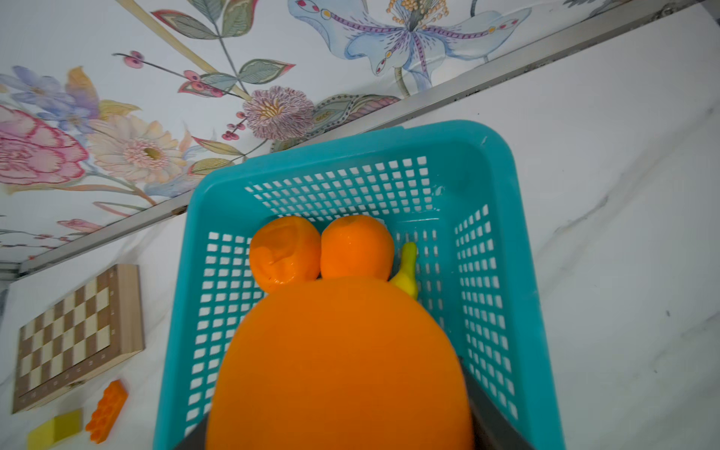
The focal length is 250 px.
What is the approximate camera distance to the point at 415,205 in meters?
0.244

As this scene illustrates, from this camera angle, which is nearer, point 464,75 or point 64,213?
point 464,75

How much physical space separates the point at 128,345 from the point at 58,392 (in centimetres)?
15.4

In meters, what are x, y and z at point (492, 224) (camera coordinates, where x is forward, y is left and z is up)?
(0.152, -0.085, -0.006)

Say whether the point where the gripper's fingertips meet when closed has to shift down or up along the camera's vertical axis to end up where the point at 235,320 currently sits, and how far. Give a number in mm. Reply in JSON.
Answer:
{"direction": "down", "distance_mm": 49}

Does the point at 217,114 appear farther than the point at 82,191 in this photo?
No

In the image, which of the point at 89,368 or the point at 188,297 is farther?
the point at 89,368

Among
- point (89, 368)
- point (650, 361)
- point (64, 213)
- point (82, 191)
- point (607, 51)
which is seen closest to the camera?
point (650, 361)

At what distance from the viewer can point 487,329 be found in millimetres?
168

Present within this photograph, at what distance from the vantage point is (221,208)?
24.8 centimetres

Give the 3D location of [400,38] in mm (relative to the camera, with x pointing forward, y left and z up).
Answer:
(265, -53, 173)

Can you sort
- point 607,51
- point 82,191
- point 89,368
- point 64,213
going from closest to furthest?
point 607,51 → point 89,368 → point 82,191 → point 64,213

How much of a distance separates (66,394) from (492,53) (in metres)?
0.745

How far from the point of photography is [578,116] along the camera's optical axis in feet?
0.763

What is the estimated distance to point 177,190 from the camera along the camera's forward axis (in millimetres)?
424

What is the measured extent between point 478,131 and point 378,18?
16.3 cm

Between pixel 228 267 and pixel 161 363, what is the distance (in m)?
0.212

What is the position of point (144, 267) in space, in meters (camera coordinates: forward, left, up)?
(0.391, 0.319, -0.080)

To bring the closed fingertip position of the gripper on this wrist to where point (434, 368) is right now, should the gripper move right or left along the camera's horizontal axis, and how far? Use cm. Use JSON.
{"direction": "right", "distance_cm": 2.0}

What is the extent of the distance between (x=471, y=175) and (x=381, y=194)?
80 millimetres

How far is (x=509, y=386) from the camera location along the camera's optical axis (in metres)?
0.139

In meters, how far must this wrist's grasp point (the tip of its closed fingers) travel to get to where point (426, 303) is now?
0.167

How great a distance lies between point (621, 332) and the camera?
0.628 ft

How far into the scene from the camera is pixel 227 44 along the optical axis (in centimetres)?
23.8

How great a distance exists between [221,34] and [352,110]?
0.532 feet

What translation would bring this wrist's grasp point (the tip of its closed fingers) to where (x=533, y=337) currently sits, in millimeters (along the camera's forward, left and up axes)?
(31, -92, -8)

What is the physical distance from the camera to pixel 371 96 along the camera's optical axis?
1.053 ft
